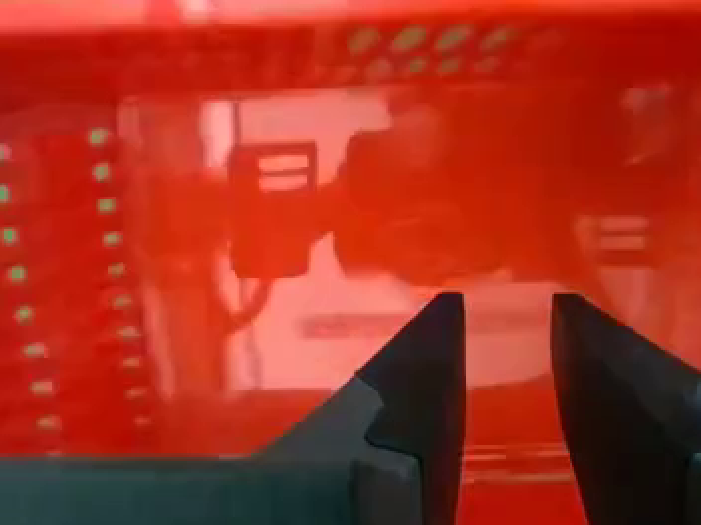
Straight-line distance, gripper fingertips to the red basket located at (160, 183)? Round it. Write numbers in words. nine centimetres
